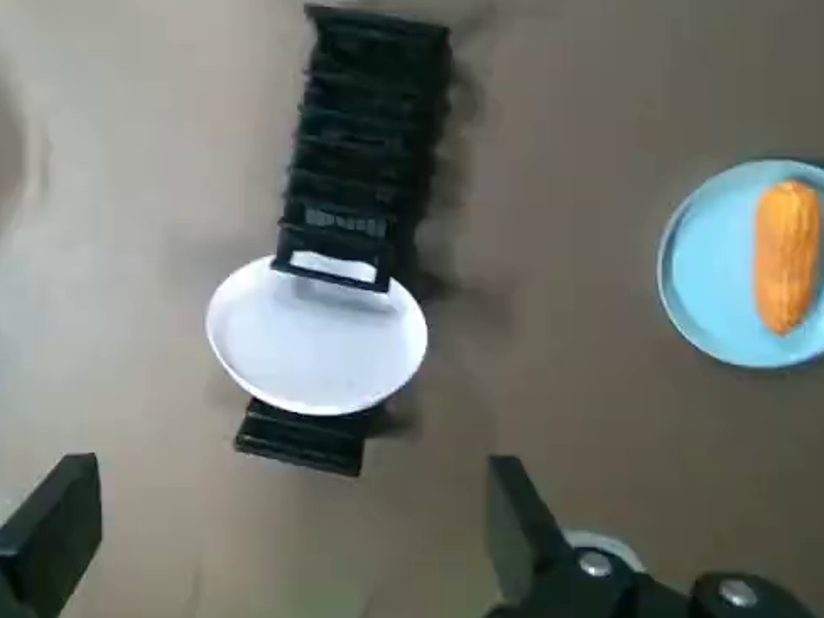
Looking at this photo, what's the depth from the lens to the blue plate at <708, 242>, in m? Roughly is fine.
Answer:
Somewhere near 0.59 metres.
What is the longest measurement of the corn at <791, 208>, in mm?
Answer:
About 133 millimetres, I think.
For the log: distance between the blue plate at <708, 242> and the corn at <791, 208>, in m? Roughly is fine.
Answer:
That's roughly 0.07 metres.
